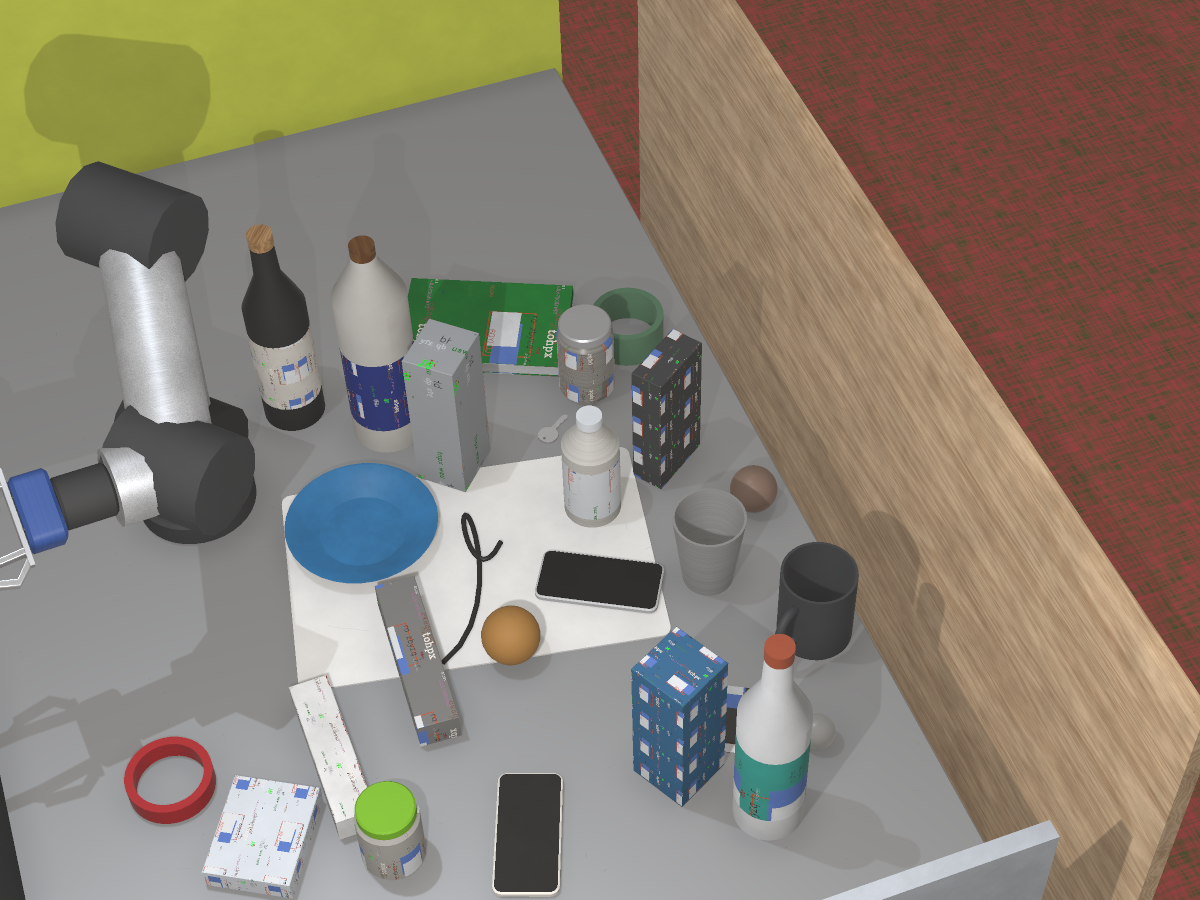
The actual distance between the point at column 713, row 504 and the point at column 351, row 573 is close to 0.43 meters.
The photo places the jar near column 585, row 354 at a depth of 2.50 meters.
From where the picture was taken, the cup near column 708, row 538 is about 2.39 meters away.
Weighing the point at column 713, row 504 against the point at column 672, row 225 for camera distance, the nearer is the point at column 713, row 504.
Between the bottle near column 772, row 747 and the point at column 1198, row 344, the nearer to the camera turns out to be the bottle near column 772, row 747.
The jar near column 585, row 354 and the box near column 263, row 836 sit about 0.71 meters from each other.
